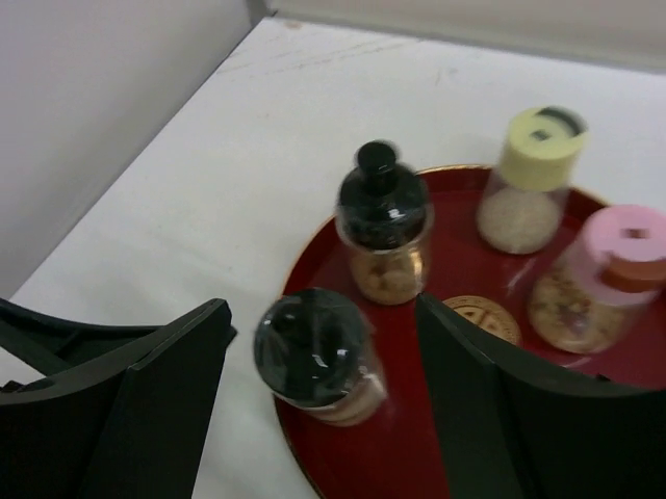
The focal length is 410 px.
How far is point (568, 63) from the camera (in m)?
0.43
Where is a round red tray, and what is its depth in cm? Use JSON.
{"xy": [385, 457], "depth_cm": 28.0}
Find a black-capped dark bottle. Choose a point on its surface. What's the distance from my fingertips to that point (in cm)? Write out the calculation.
Where the fingertips would meet: at (321, 306), depth ≈ 14.9 cm
Black-capped dark bottle: at (385, 213), depth ≈ 24.5 cm
Ahead = object depth - fingertip depth = 24.5 - 14.9 = 9.6 cm
Right of the fingertips ≈ 3.5 cm
Down from the fingertips ≈ -4.3 cm
Distance = sqrt(ahead^2 + right^2 + down^2) = sqrt(9.6^2 + 3.5^2 + (-4.3)^2) = 11.1 cm
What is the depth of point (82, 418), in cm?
6.4
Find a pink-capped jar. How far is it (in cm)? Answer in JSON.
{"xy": [586, 301], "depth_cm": 23.7}
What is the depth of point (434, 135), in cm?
42.0
